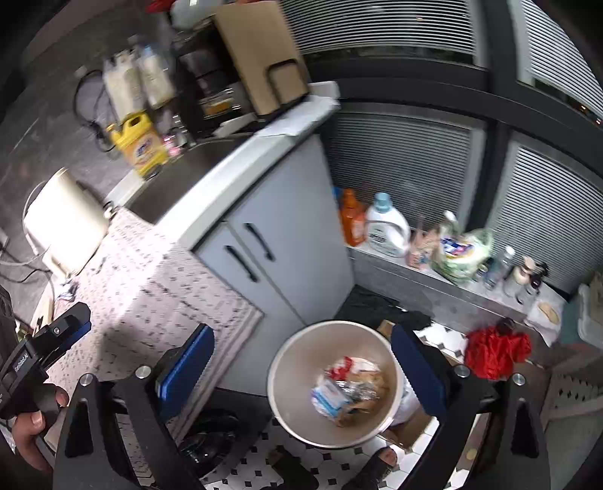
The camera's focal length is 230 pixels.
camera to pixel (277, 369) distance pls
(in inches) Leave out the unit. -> 16.0
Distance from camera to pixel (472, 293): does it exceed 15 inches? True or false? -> true
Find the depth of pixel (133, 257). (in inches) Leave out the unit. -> 13.5
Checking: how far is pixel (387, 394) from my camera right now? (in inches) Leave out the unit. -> 17.7
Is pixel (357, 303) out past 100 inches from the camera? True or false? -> false
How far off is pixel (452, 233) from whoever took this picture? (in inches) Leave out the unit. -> 23.4
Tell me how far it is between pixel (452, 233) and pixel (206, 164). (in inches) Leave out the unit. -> 31.7
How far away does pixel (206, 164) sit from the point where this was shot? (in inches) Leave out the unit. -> 26.3
